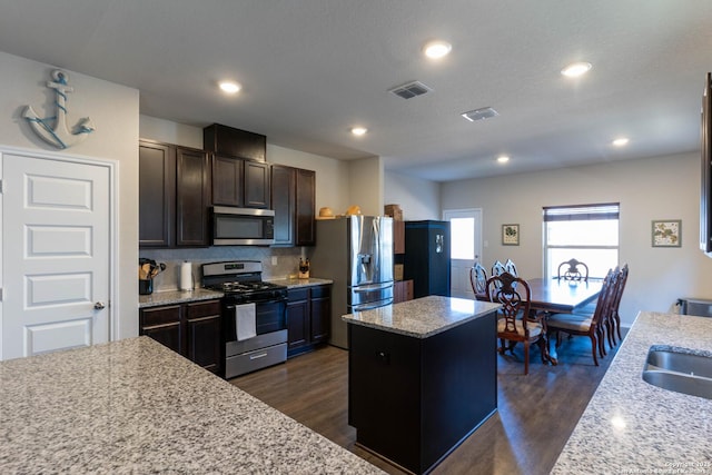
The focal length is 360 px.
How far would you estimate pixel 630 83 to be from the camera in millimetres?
2807

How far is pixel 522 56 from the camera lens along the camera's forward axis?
2.41 m

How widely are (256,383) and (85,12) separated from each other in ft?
10.1

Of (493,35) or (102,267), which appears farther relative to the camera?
(102,267)

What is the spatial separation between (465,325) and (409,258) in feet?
11.9

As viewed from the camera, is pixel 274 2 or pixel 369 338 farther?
pixel 369 338

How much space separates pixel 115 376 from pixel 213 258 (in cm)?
295

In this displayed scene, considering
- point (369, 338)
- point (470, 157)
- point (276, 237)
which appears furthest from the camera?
point (470, 157)

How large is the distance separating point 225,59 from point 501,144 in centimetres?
351

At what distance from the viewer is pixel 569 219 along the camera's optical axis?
242 inches

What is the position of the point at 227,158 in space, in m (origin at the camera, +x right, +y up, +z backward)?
(-1.36, 0.84, -3.85)

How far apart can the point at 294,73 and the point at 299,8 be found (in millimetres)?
771

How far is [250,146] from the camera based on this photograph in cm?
414

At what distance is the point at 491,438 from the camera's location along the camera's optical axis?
2.46m

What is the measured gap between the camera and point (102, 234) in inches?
108

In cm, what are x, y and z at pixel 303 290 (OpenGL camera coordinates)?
(-63, -64, -434)

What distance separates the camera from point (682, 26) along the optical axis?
2051mm

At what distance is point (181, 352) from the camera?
3209 mm

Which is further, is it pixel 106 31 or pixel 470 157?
pixel 470 157

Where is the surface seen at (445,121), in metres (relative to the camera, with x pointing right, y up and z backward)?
(0.93, 1.20, -3.77)

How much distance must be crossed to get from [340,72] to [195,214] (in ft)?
6.60

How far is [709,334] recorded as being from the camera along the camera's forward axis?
71.5 inches

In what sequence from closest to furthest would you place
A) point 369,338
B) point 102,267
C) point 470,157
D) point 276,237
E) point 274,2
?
point 274,2 < point 369,338 < point 102,267 < point 276,237 < point 470,157
